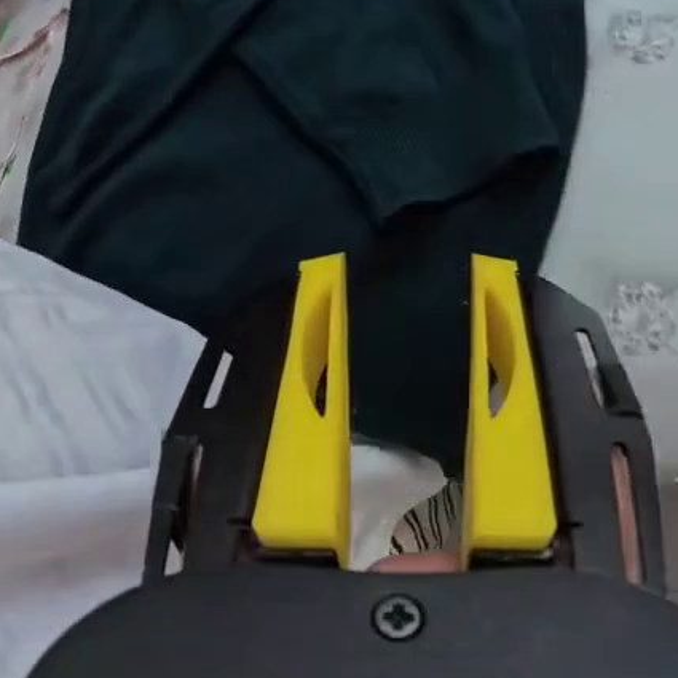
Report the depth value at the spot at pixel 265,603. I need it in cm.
5
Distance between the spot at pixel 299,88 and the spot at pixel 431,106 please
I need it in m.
0.11
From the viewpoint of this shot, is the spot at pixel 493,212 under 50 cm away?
Yes
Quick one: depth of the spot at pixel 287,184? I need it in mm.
309
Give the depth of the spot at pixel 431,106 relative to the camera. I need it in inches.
10
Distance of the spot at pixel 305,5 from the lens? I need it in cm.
29
